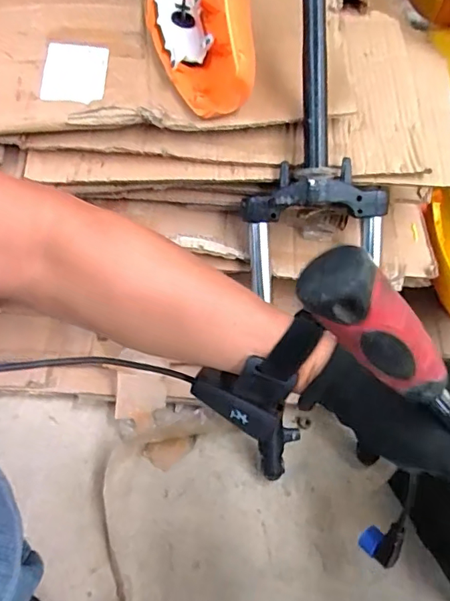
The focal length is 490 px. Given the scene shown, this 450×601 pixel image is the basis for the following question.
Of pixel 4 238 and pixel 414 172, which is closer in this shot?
pixel 4 238

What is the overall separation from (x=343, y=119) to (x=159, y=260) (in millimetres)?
382

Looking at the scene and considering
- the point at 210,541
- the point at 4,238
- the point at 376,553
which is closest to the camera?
the point at 4,238

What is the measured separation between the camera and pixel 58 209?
1.017 ft

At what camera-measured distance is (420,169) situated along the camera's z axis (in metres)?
0.60

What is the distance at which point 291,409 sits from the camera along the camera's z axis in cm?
72.7

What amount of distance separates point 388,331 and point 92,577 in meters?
0.54

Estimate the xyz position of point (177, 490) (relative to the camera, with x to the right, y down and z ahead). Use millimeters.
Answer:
(-62, 247, 653)

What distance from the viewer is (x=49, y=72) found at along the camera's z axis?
1.852 feet

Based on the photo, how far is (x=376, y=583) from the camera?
591 millimetres

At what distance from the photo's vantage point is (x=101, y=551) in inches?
23.75

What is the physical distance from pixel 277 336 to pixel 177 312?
0.07 metres

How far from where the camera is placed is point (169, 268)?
0.32 m

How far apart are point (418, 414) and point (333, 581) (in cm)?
41.2

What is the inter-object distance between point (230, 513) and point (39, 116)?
531 mm

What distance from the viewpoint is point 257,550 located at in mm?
616

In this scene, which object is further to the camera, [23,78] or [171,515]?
[171,515]

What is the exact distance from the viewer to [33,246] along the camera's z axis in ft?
0.99

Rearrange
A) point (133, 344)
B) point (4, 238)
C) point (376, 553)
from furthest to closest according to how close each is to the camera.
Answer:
point (376, 553) → point (133, 344) → point (4, 238)

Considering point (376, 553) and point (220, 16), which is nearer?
point (376, 553)

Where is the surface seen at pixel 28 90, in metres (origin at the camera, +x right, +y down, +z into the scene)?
(-0.220, -0.235, 0.554)

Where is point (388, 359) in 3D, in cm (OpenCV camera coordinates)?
(7.1, 2.6, 21.3)

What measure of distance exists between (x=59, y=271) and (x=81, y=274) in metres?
0.01
